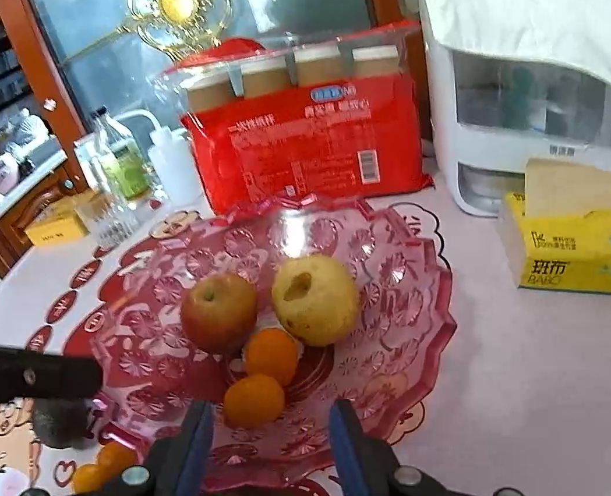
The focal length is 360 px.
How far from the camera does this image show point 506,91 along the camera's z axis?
0.953 ft

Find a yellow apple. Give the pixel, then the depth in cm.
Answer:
(315, 302), 24.7 cm

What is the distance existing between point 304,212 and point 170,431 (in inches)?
9.08

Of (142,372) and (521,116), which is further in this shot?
(521,116)

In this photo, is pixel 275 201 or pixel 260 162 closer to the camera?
pixel 275 201

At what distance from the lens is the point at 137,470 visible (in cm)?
6.5

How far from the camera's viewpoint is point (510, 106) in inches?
11.69

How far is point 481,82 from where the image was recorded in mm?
291

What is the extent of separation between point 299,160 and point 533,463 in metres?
0.38

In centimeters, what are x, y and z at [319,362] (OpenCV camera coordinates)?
(1.2, 9.0, 27.1)

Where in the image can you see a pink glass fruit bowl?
(409, 316)

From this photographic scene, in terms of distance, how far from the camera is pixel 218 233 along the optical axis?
351 mm

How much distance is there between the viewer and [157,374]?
251 mm

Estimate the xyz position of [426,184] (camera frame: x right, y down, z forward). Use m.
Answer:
(0.159, -0.089, 0.451)

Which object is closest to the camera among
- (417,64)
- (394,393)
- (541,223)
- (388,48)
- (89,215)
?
(394,393)

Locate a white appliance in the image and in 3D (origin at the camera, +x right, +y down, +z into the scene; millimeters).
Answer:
(531, 107), at (231, -154, 291)

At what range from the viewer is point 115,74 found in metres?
0.56

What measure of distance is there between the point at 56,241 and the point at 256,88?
1.634 feet

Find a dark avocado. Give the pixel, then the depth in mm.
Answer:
(59, 424), 213 mm

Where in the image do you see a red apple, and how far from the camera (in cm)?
(219, 311), 26.5 cm

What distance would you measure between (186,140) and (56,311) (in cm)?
33.3

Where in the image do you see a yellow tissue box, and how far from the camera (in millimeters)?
[572,252], 253 millimeters

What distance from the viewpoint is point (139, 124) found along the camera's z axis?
565 millimetres
